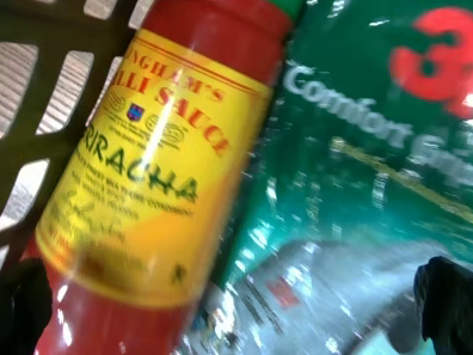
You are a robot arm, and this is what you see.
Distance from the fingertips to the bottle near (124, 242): 3.3 cm.
